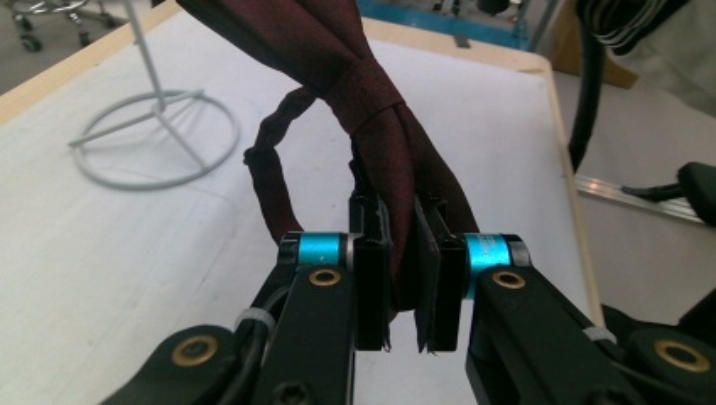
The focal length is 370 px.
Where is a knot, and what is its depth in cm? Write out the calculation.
Position in the image: (363, 93)
Edges: (335, 112), (387, 76)
Apparent size = √((387 - 335)² + (112 - 76)²) = 63 px
Actual size ≈ 1.6 cm
Distance = focal length · actual size / apparent size = 370 · 1.6 / 63 = 9.4 cm
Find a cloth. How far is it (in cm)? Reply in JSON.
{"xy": [301, 36], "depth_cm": 8.7}
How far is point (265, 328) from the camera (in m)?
0.063
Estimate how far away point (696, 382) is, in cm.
5.0
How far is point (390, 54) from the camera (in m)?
0.477
